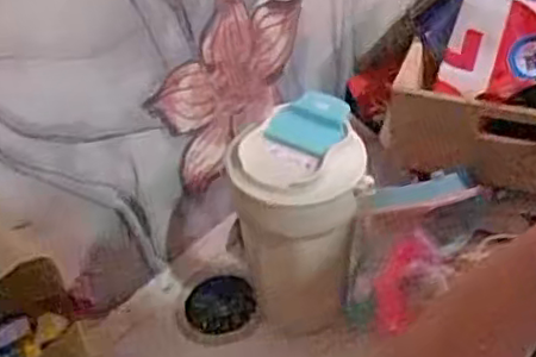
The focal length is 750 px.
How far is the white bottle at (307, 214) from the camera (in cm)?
51.3
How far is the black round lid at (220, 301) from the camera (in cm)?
56.5
